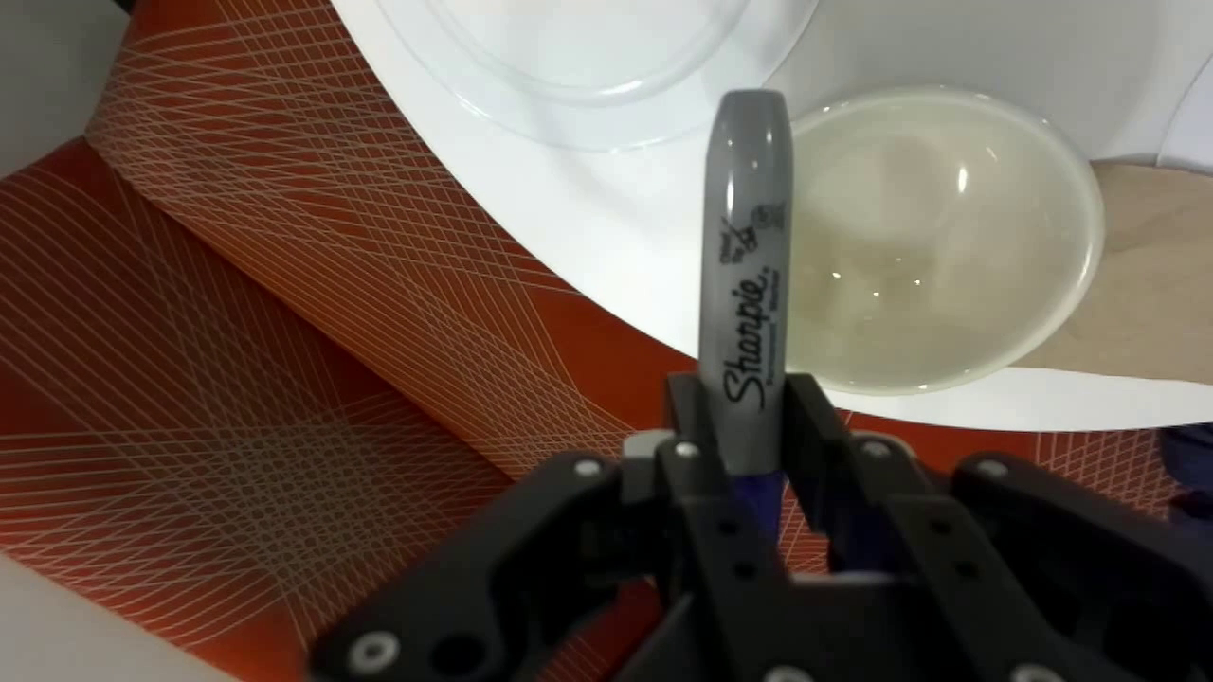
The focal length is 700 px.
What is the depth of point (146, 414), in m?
0.706
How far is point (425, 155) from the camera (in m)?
0.653
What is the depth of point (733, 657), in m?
0.072
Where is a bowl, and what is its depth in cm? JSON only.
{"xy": [948, 246], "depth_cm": 28.3}
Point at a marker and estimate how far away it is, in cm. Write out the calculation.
Pixel: (743, 207)
Edges: (737, 477), (751, 90)
Apparent size = √((751 − 737)² + (477 − 90)²) = 387 px
Actual size ≈ 8.7 cm
Depth = focal length × actual size ÷ apparent size = 700 × 8.7 ÷ 387 = 15.7 cm
